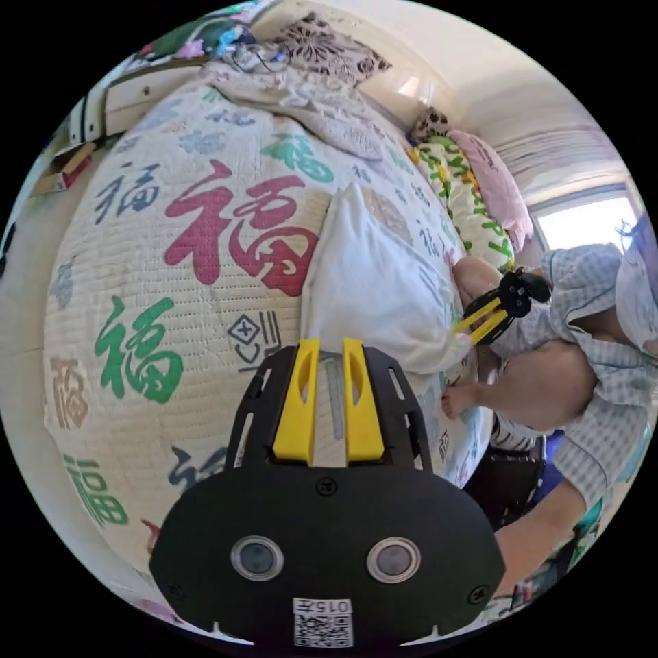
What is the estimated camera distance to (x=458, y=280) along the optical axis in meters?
0.66

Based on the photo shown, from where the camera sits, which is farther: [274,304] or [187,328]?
[274,304]

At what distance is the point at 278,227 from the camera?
10.31 inches

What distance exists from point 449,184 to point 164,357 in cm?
149.8

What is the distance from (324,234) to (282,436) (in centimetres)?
29.9

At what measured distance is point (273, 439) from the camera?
0.06 meters

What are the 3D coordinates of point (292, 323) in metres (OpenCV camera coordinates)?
(-0.053, -0.016, 0.255)

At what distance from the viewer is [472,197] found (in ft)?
2.73

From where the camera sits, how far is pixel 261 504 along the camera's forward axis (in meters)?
0.04

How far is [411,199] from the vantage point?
577mm

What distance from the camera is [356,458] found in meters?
0.06

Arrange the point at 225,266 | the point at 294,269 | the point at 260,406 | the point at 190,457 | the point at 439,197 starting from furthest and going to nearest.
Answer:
the point at 439,197
the point at 294,269
the point at 225,266
the point at 190,457
the point at 260,406

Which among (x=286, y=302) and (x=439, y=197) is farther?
(x=439, y=197)

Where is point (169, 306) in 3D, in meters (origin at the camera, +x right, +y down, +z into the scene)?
(-0.183, -0.034, 0.170)

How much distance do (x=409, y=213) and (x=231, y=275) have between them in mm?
586

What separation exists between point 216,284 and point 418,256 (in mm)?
467

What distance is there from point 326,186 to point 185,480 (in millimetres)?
545

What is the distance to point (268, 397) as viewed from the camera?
0.08 meters

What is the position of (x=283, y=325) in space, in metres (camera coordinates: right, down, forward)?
(-0.063, -0.014, 0.246)

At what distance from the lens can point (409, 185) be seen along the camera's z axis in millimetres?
610

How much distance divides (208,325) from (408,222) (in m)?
0.59

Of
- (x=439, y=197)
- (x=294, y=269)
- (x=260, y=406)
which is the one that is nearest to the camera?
(x=260, y=406)

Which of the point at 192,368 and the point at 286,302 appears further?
the point at 286,302
